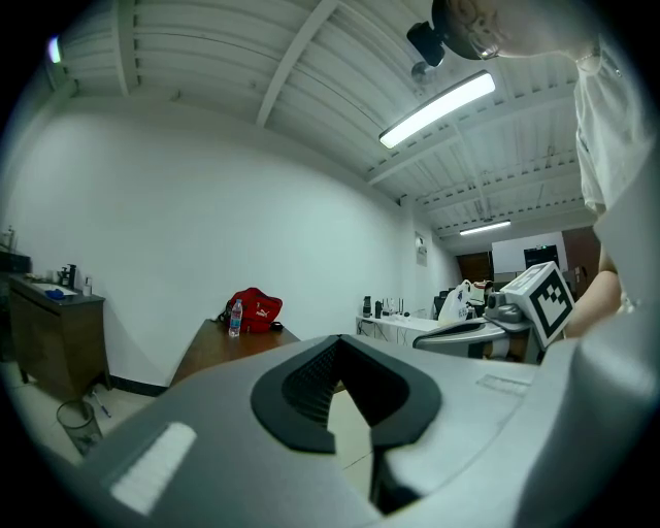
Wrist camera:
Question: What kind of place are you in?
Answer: An indoor room like an office or workshop

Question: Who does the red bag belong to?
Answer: I can't tell from this view who owns the red bag.

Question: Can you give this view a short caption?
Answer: Fisheye view from a gripper in a white-walled room

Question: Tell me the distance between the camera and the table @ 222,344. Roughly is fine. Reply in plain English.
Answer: 0.6 m from the camera.

